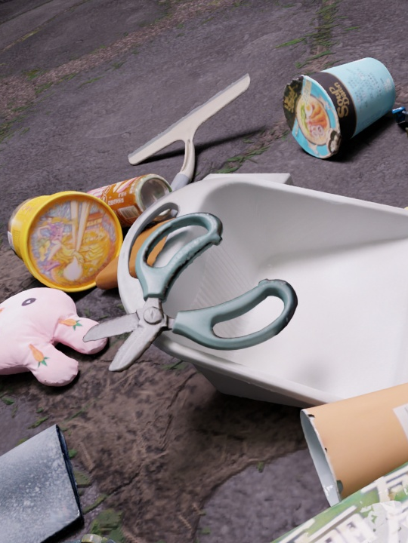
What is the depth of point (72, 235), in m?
0.792
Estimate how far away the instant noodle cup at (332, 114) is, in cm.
90.4
